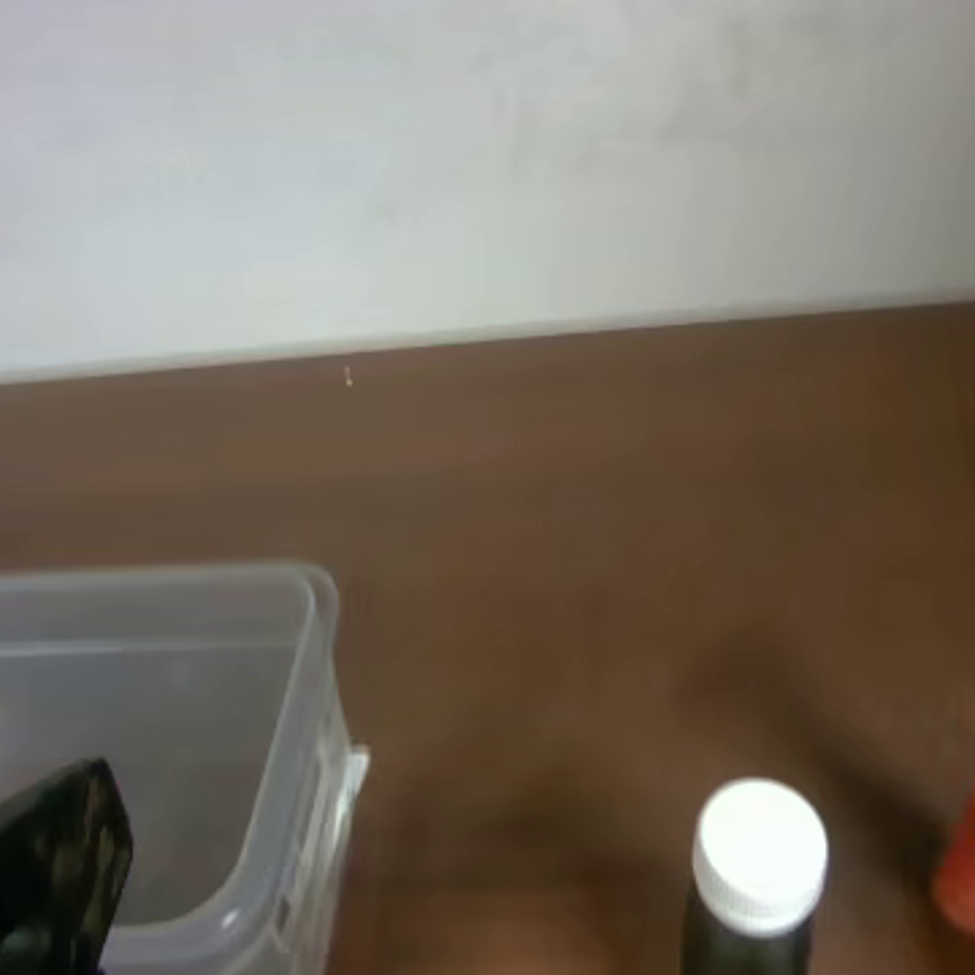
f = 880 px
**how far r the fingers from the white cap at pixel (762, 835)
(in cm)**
12.0 centimeters

